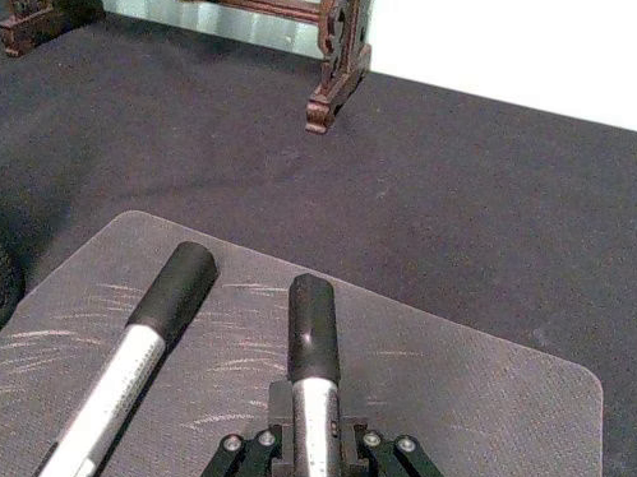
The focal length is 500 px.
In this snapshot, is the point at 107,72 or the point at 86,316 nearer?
the point at 86,316

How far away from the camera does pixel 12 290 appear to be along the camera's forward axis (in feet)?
0.669

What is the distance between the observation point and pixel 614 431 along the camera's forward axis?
188mm

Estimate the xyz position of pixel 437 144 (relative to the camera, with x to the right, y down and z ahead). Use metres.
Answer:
(0.074, -0.059, 0.318)

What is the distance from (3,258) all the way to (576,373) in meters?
0.238

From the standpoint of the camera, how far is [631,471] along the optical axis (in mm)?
178

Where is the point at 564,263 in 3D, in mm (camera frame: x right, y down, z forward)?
(119, 12, 249)

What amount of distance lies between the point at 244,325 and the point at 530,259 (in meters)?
0.142

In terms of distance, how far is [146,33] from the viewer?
16.32 inches

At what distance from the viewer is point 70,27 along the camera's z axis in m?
0.409

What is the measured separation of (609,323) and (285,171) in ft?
0.576

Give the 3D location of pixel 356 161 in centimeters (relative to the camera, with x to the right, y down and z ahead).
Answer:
(2.2, -4.6, 29.9)

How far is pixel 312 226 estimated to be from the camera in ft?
0.837

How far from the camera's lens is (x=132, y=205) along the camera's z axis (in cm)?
25.7

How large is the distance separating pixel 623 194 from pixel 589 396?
14.6 cm

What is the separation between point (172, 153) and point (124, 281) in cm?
10.1

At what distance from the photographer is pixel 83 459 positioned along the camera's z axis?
0.154m

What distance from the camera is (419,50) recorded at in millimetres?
366

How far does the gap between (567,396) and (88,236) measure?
220 mm

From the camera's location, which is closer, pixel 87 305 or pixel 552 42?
pixel 87 305

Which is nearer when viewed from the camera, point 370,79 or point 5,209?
point 5,209

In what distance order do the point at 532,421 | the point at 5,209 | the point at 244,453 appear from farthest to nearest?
the point at 5,209, the point at 532,421, the point at 244,453

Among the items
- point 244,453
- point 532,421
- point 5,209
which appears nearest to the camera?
point 244,453
